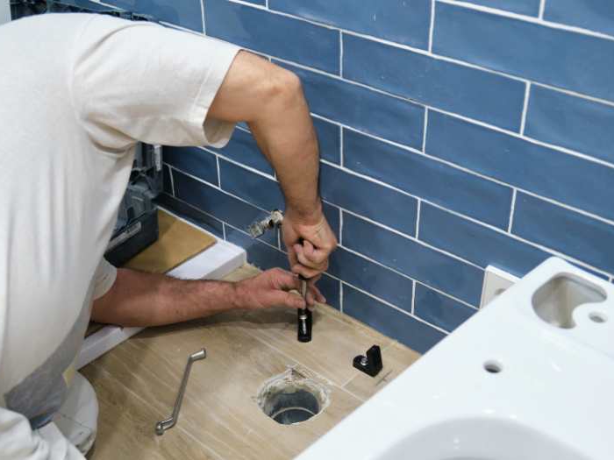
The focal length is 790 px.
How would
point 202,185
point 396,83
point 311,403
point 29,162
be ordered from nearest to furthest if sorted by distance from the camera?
1. point 29,162
2. point 396,83
3. point 311,403
4. point 202,185

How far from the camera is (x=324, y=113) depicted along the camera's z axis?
1262mm

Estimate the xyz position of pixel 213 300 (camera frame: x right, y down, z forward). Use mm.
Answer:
(-169, 127, 1423)

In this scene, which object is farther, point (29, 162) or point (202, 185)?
point (202, 185)

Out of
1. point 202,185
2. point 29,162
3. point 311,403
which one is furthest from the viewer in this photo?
point 202,185

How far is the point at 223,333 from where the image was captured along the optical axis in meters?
1.45

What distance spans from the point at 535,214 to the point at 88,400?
2.44 ft

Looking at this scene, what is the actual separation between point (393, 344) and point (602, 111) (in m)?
0.62

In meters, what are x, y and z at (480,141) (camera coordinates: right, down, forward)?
(0.24, -0.12, 1.08)

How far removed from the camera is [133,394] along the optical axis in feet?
4.39

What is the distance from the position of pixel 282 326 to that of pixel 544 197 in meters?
0.59

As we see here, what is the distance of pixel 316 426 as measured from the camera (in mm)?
1251

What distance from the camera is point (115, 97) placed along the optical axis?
37.2 inches

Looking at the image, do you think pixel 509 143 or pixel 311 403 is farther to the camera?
pixel 311 403

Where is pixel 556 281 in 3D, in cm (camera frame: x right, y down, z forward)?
(31, 7, 100)

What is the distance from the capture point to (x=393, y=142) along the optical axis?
120 cm

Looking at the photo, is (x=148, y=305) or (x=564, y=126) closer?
(x=564, y=126)

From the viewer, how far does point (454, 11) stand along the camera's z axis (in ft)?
3.34

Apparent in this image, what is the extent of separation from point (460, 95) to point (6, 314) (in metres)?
0.65

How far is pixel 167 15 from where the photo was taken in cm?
143

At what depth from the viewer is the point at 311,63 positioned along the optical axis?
4.04 ft

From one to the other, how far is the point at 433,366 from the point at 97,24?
567mm

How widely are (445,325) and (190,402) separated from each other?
0.44 m
